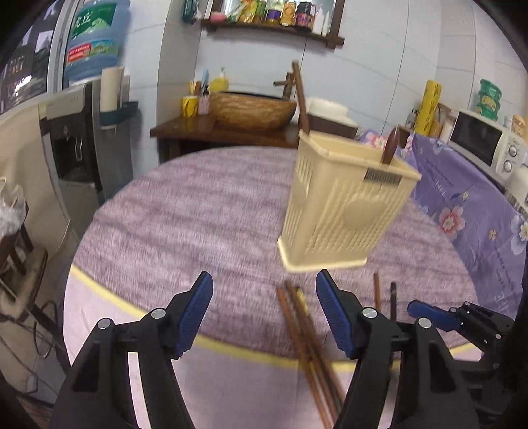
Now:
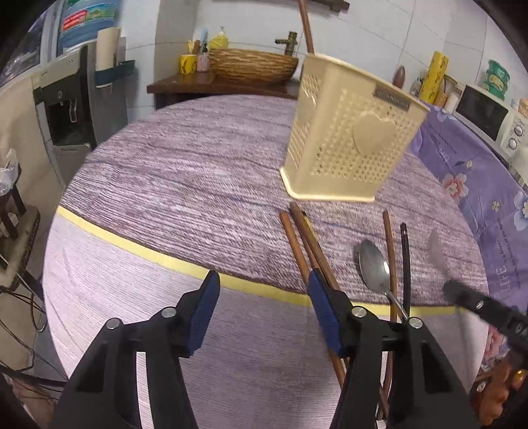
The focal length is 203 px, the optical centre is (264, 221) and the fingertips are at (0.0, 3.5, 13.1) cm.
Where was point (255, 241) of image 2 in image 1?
[255, 316]
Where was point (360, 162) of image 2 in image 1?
[352, 235]
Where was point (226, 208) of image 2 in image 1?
[229, 284]
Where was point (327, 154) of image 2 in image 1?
[320, 235]
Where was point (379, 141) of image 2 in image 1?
[369, 217]
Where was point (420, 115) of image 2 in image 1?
[411, 185]
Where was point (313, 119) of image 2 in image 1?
[306, 208]
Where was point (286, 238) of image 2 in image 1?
[281, 312]
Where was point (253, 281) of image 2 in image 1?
[253, 351]
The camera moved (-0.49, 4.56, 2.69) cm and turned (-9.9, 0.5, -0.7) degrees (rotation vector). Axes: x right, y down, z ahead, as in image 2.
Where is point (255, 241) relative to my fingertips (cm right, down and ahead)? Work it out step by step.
Same point in image 1: (255, 316)
Lens distortion: too large to triangulate
Depth: about 18.1 cm
Right of the camera = (x - centre x) * depth / focal length = (255 - 264) * 18.1 / 203 = -0.8 cm
Down from the camera = (y - centre y) * depth / focal length = (241 - 221) * 18.1 / 203 = 1.8 cm
Offset = (right, down, depth) - fingertips = (-0.8, 1.8, 18.1) - (0.0, 3.5, 13.1) = (-0.8, -1.7, 5.0) cm
Between the fingers? no
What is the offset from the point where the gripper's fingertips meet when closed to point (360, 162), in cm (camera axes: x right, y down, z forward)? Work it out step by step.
Same point in image 1: (352, 235)
Lens distortion: too large to triangulate
Depth: about 20.0 cm
Right of the camera: about 10.6 cm
Down from the camera: about -6.5 cm
Offset = (right, down, depth) - fingertips = (10.6, -6.5, 20.0) - (0.0, 3.5, 13.1) = (10.6, -10.0, 6.9) cm
Between the fingers? no
